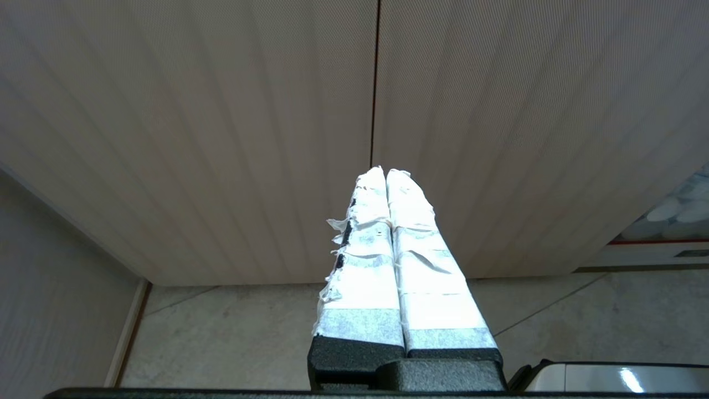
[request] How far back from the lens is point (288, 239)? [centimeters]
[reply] Roughly 57.4 cm.
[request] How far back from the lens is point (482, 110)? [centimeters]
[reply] Roughly 36.0 cm.
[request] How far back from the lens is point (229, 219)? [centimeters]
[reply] Roughly 51.9 cm.
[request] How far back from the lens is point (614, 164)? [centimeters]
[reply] Roughly 44.2 cm.
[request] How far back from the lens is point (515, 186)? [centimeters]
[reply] Roughly 47.5 cm.
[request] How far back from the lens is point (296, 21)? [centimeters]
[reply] Roughly 27.7 cm.
